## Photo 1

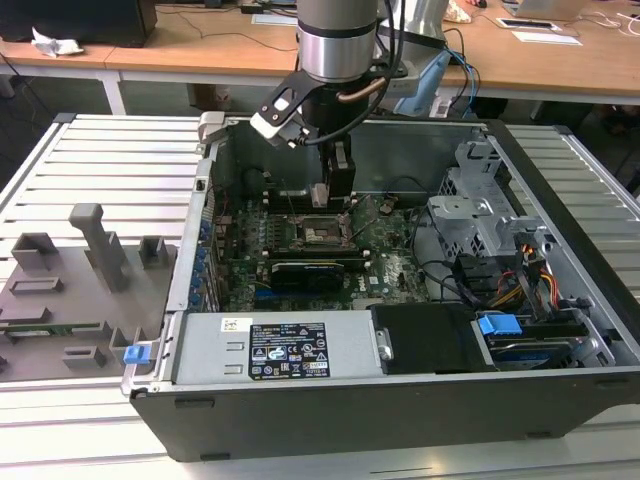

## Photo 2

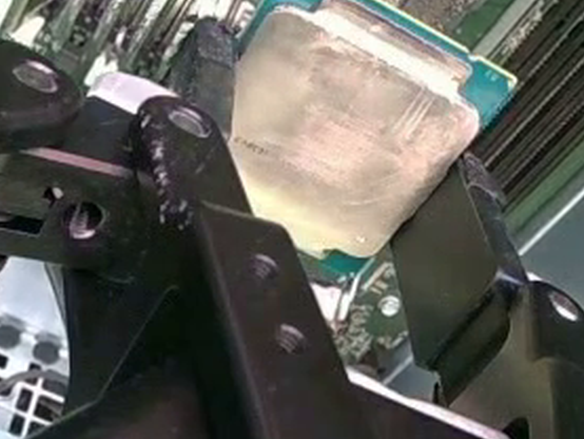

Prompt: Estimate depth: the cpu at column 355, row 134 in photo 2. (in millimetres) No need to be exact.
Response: about 143 mm

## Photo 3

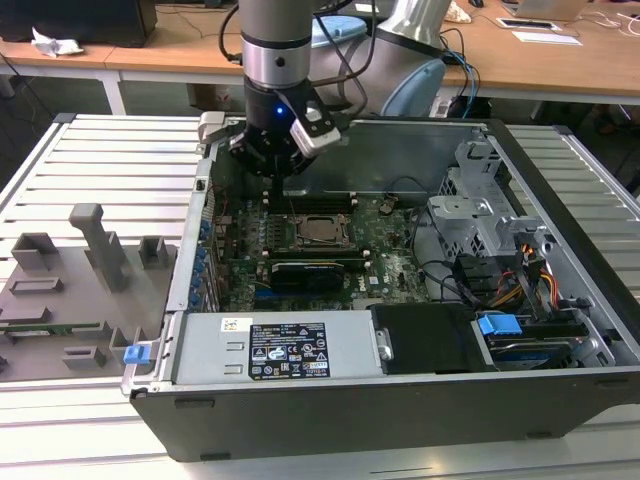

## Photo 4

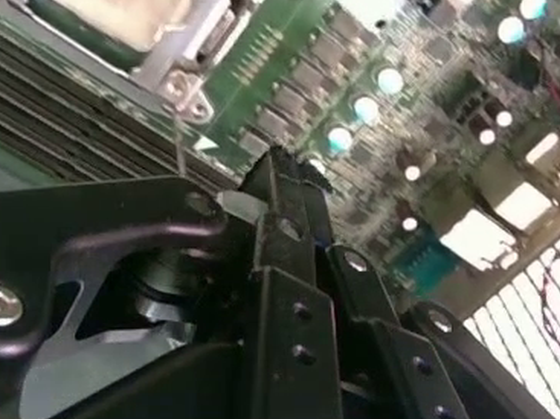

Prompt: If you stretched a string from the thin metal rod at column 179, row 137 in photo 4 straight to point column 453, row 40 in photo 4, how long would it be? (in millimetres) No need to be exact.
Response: about 101 mm

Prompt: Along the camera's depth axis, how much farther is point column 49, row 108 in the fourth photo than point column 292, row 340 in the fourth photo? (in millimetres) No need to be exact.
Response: about 128 mm

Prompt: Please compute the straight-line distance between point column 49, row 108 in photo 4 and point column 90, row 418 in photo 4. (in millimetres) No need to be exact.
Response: about 170 mm

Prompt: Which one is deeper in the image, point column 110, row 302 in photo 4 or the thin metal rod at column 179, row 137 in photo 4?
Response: the thin metal rod at column 179, row 137 in photo 4

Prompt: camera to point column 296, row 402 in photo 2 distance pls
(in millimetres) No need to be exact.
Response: about 72 mm

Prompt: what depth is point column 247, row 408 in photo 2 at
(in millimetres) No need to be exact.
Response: about 70 mm

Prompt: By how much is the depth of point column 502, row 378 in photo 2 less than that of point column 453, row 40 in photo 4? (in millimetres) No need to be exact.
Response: 99 mm

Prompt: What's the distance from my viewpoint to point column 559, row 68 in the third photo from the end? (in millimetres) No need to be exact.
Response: about 248 mm

